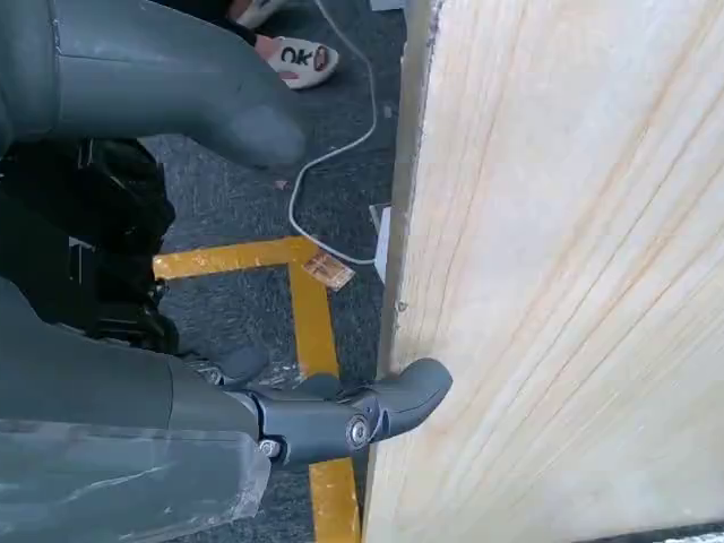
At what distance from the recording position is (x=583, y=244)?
130mm

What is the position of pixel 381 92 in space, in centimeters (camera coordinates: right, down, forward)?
(5.4, -51.9, 142.9)

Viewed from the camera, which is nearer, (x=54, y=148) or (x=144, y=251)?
(x=54, y=148)

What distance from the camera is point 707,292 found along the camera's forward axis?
162 millimetres

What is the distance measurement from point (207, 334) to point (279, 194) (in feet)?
1.296

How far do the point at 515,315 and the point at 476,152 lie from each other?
0.231 ft

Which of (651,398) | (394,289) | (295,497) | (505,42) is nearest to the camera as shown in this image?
(505,42)

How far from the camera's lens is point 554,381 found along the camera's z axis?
20.1 cm

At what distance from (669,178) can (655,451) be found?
271 millimetres

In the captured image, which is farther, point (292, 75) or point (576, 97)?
point (292, 75)

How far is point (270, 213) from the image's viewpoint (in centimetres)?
106.0

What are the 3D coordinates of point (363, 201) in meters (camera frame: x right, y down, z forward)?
(0.001, -0.156, 1.105)

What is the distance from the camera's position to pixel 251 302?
897 mm

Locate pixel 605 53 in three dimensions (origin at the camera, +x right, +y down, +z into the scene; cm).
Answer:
(4.1, -3.7, 8.7)

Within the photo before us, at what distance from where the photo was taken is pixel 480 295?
0.463ft

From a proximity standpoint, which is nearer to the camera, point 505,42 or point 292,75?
point 505,42

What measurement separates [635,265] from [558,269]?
2.3 centimetres

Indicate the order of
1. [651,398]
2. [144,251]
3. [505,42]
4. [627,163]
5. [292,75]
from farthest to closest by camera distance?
[292,75] → [144,251] → [651,398] → [627,163] → [505,42]

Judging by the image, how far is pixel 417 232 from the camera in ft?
0.378

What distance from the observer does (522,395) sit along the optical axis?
207 millimetres

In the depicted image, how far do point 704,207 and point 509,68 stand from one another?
0.241 ft

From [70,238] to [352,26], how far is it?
162.5 cm

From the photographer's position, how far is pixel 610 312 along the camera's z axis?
0.531 ft
